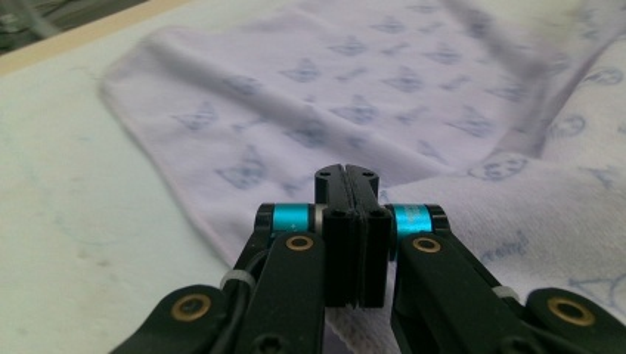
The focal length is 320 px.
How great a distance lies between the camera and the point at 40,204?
0.611ft

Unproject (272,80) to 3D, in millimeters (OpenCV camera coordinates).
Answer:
(-32, -75, 250)

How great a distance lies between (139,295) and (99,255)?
3.4 centimetres

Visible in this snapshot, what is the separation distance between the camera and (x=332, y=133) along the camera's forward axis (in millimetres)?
214

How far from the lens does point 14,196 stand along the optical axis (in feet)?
0.622

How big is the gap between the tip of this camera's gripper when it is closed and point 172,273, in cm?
10.4

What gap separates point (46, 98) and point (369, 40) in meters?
0.264

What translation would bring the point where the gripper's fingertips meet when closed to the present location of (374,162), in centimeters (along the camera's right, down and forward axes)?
(2.9, -1.6, 9.0)

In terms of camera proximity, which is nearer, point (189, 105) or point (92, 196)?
point (92, 196)

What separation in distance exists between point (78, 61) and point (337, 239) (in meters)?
0.300

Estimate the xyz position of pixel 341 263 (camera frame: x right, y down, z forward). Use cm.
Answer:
(0.7, 2.3, 8.4)

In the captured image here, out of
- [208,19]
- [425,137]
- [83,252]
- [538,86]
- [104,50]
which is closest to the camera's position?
[83,252]

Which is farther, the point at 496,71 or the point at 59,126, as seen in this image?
the point at 496,71

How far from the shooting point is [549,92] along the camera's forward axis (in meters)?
0.242

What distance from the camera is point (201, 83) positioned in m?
0.248

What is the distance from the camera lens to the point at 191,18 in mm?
310

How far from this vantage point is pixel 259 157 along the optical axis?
20.6cm

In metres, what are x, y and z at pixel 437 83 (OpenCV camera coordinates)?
(0.097, -0.073, 0.249)

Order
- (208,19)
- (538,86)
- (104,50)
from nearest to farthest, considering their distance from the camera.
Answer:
1. (538,86)
2. (104,50)
3. (208,19)

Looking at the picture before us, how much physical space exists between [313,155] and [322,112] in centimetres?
3.4

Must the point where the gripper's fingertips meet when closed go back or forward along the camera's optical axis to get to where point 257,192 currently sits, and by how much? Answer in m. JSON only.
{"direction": "forward", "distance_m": 0.077}

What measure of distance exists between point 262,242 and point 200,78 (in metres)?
0.208

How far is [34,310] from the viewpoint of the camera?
5.99 inches

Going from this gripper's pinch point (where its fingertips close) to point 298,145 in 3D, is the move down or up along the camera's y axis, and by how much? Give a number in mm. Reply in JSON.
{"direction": "up", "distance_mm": 28}

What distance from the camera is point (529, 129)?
222 mm

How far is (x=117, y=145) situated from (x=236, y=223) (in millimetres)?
106

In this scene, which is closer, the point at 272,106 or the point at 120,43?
the point at 272,106
